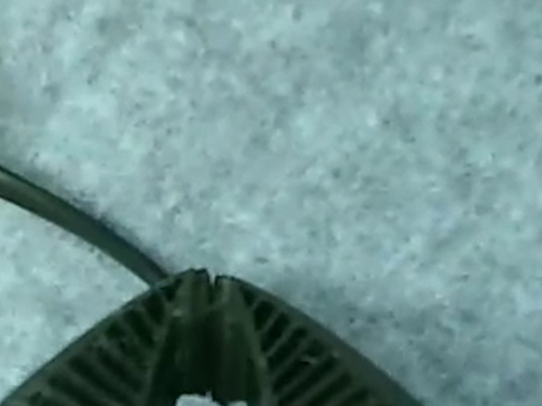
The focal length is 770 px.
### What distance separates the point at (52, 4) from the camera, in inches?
5.1 in from the camera.

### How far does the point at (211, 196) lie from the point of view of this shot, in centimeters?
The camera is 13.0 cm from the point at (211, 196).

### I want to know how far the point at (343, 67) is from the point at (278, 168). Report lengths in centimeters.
approx 2.0 cm

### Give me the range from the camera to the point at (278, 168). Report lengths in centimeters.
Its depth is about 12.7 cm.

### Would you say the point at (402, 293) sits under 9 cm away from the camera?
Nope.

